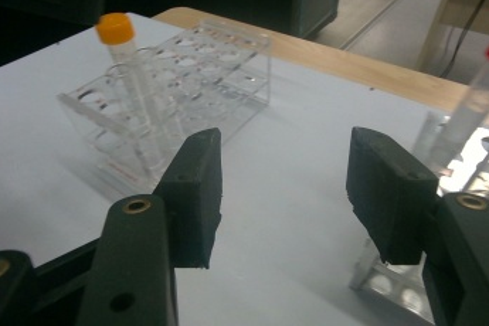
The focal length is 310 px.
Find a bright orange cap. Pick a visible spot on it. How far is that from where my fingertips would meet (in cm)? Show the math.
Where the fingertips would meet: pixel (287, 179), depth ≈ 11.2 cm
Bright orange cap: pixel (114, 26), depth ≈ 17.9 cm
Ahead = object depth - fingertip depth = 17.9 - 11.2 = 6.7 cm
Right of the fingertips ≈ -9.6 cm
Down from the fingertips ≈ -8.5 cm
Total distance = √(ahead² + right² + down²) = √(6.7² + (-9.6)² + (-8.5)²) = 14.5 cm
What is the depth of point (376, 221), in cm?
8.6
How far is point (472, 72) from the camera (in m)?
1.623
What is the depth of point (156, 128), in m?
0.198
